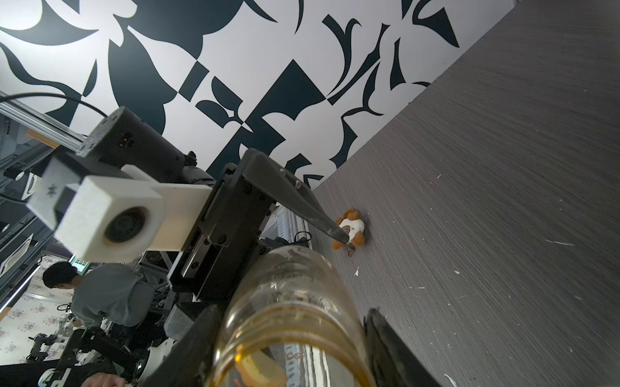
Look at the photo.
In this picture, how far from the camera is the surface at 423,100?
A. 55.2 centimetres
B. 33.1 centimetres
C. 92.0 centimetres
A. 55.2 centimetres

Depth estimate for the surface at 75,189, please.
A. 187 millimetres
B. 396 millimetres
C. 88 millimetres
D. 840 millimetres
C. 88 millimetres

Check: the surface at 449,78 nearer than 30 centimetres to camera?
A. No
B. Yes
A. No

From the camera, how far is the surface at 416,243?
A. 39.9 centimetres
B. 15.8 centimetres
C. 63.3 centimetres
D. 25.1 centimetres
A. 39.9 centimetres

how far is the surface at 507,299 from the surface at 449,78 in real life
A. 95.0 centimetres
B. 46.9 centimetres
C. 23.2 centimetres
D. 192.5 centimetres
B. 46.9 centimetres

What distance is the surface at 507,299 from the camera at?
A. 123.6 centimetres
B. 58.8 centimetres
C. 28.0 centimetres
C. 28.0 centimetres

